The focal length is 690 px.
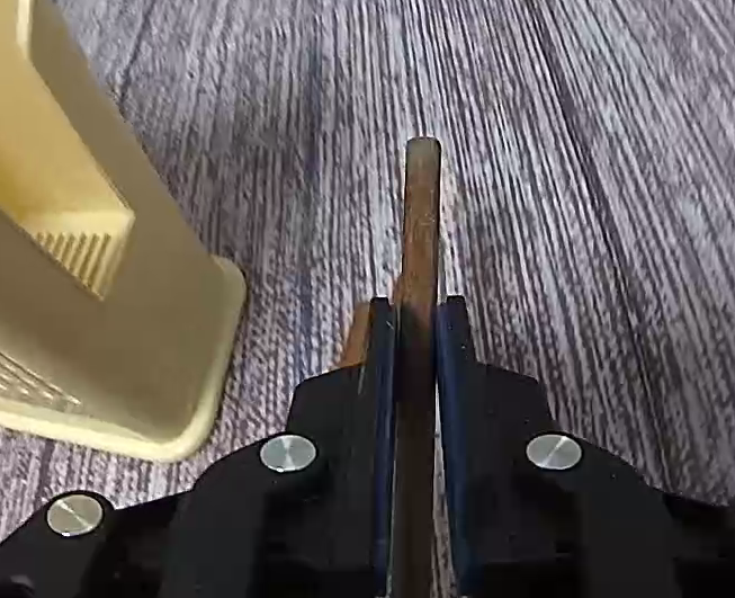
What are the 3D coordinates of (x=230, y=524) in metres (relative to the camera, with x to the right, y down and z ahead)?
(-0.015, 0.025, 0.071)

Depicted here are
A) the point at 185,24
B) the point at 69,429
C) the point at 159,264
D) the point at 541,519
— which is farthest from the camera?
the point at 185,24

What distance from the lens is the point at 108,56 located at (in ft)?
0.937

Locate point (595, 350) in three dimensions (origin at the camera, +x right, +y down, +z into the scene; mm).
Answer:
(54, 14, 160)

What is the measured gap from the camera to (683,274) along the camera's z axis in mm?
160

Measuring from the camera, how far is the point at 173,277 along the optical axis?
0.168m

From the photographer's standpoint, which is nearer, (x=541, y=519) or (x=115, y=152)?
(x=541, y=519)

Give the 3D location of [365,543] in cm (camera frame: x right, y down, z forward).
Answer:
(-0.1, 2.7, 7.3)

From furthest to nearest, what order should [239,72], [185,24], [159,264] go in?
[185,24], [239,72], [159,264]

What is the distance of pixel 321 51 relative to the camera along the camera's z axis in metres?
0.243

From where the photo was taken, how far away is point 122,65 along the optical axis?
10.97 inches

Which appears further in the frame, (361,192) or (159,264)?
(361,192)

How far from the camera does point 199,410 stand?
0.179m

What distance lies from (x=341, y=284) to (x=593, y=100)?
0.093 meters

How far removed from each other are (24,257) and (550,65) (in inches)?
6.57

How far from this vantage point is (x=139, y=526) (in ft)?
0.244

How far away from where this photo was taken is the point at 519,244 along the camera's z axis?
0.590ft

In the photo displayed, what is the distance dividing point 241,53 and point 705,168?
0.178m

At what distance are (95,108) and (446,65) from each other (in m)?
0.126

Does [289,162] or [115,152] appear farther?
[289,162]

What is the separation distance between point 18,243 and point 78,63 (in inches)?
1.64

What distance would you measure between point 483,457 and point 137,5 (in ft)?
0.985

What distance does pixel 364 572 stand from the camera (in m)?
0.070
